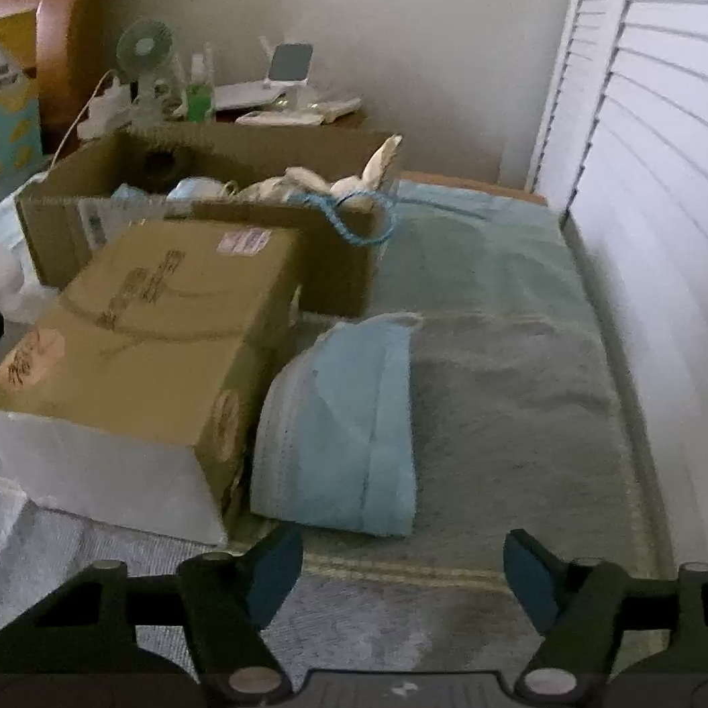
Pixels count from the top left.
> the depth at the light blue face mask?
Close to 0.173 m.
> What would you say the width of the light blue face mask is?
It's about 0.055 m across.
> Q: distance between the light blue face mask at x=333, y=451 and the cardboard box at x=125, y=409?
Estimated: 0.072 m.
